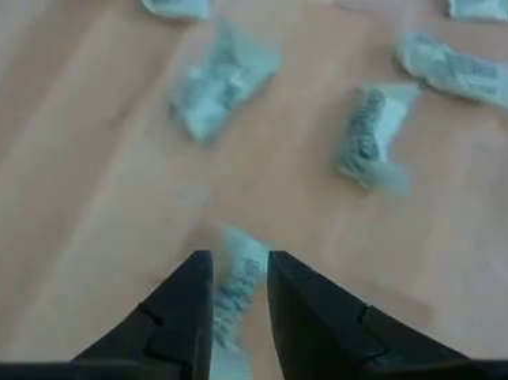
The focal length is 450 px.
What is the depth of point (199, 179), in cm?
17.6
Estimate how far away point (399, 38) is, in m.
0.201
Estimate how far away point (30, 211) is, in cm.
17.3
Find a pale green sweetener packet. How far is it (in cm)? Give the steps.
Location: (217, 86)
Endpoints: (197, 67), (246, 101)
Size in pixels = √((246 - 197)² + (101 - 67)²) = 60 px
Actual size ≈ 2.7 cm
Distance from the camera = focal length × actual size / size in pixels = 450 × 2.7 / 60 = 20.2 cm
